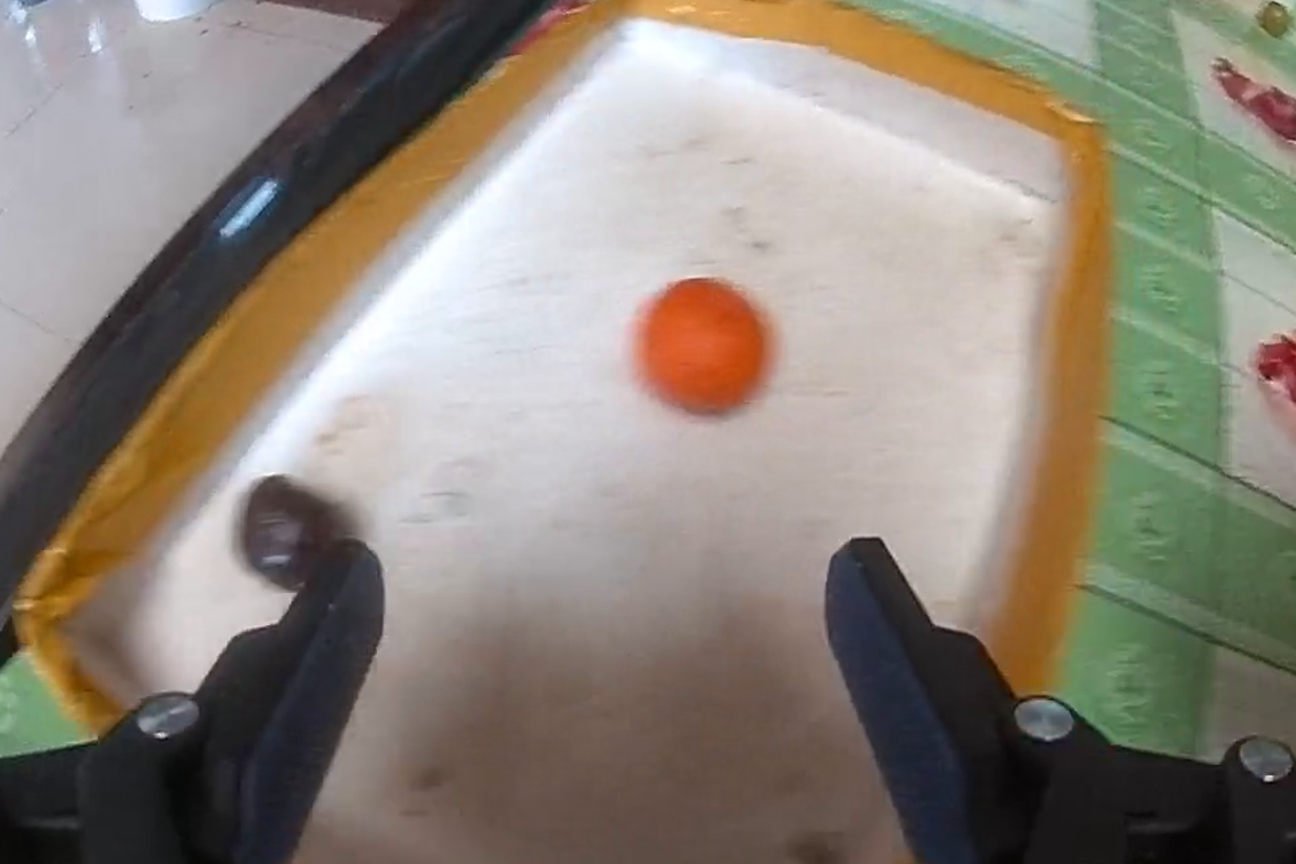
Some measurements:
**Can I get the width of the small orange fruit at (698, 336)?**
Around 0.034 meters across.

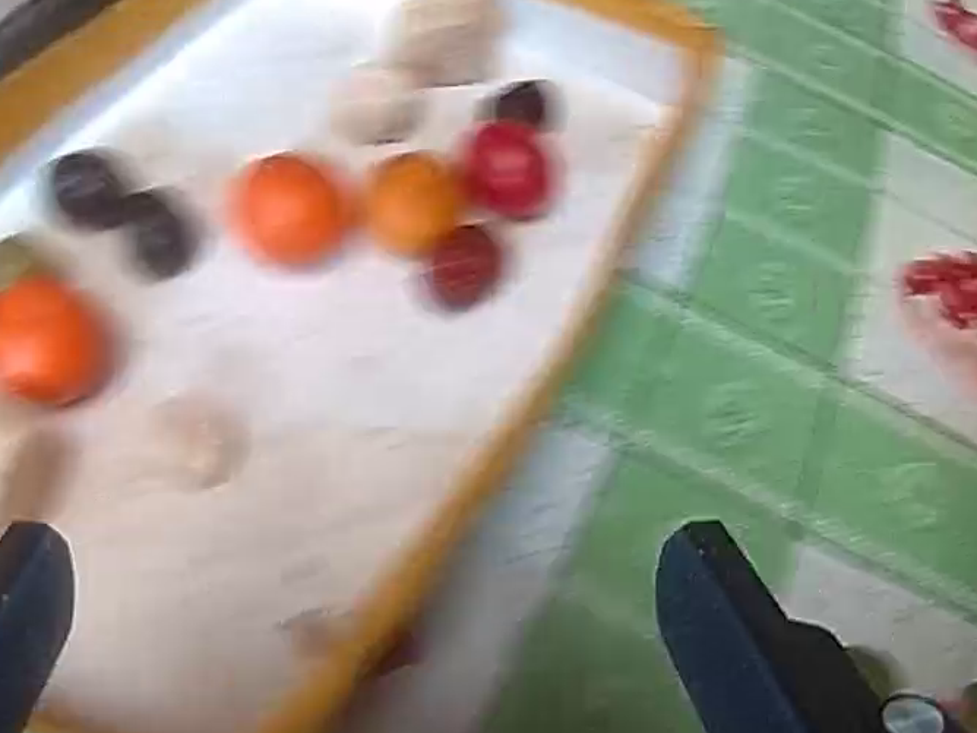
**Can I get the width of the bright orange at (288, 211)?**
Around 0.035 meters across.

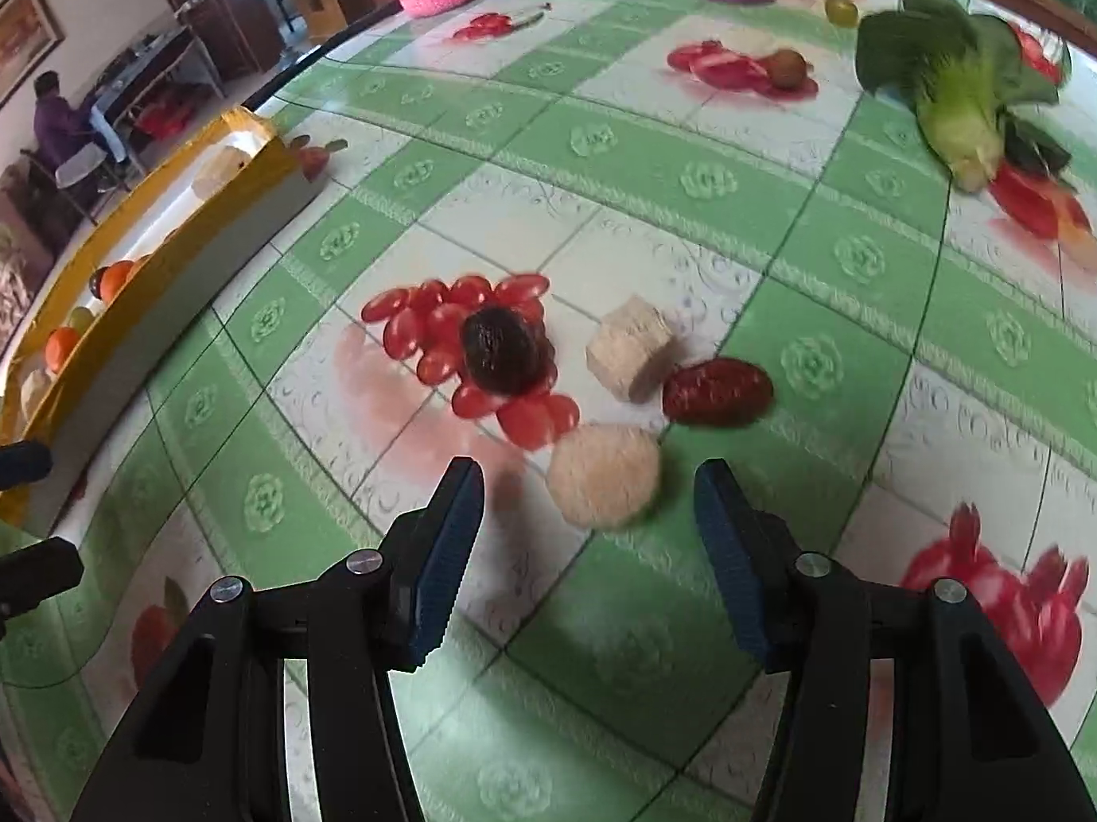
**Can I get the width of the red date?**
Around 0.018 meters across.

